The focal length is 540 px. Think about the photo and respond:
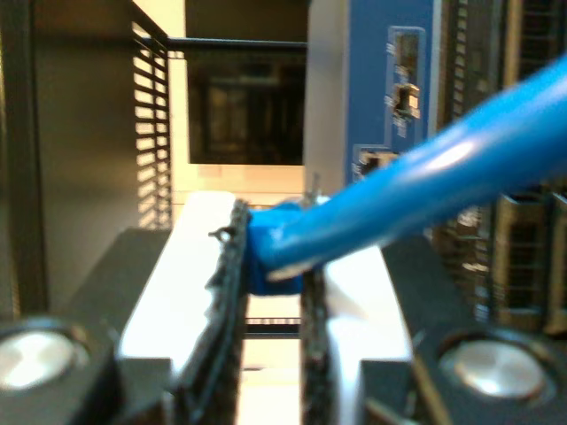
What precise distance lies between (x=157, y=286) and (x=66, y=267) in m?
0.243

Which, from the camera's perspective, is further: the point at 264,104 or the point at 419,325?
the point at 264,104

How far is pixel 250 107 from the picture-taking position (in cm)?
266.2

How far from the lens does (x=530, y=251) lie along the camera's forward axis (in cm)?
27.4

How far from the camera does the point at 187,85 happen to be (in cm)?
262.4

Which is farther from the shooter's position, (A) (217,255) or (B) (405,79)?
(B) (405,79)

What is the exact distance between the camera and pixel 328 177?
1.076 feet

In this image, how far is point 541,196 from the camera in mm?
272

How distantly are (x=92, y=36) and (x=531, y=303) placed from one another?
0.306 m

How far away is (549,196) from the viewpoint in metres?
0.272

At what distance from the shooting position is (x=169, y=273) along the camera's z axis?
0.268ft

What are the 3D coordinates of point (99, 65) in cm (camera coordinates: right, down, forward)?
(-12.7, -9.7, 36.4)

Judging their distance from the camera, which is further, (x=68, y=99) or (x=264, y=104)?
(x=264, y=104)

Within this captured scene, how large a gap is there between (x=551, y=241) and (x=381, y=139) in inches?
3.91

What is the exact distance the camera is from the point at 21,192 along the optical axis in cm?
26.2

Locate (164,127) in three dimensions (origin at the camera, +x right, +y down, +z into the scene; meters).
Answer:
(-0.137, -0.090, 0.593)

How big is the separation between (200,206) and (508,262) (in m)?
0.215
